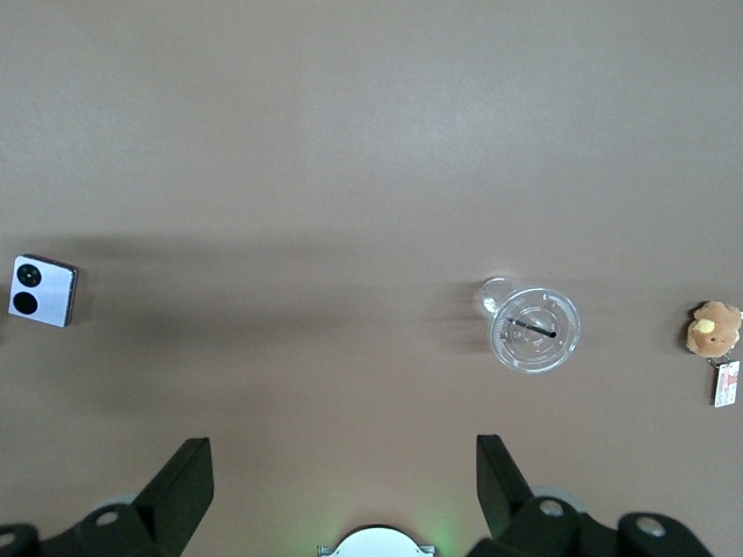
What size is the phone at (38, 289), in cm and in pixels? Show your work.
Actual size ≈ 8.0 cm
Opposite edges: (12, 285), (74, 295)
Apparent size = √((74 - 12)² + (295 - 285)²) = 63 px
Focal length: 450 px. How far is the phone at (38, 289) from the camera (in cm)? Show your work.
Distance from the camera = focal length × actual size / apparent size = 450 × 8.0 / 63 = 57.1 cm
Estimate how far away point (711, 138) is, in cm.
57.7
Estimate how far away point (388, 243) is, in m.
0.603
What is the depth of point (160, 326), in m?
0.625
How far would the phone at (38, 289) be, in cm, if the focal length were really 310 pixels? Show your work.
Distance from the camera = focal length × actual size / apparent size = 310 × 8.0 / 63 = 39.4 cm
